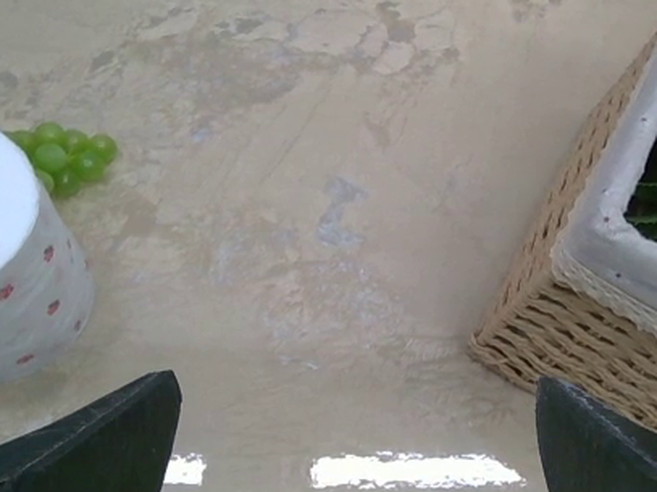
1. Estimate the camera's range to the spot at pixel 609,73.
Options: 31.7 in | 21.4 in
21.4 in
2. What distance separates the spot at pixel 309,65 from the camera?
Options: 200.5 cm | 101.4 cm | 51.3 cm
51.3 cm
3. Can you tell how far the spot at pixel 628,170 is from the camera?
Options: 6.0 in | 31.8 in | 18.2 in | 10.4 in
10.4 in
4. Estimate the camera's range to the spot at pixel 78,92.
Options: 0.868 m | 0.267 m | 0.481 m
0.481 m
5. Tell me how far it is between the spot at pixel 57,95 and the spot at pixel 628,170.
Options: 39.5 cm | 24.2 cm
39.5 cm
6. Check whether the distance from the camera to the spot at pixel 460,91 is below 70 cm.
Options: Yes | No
Yes
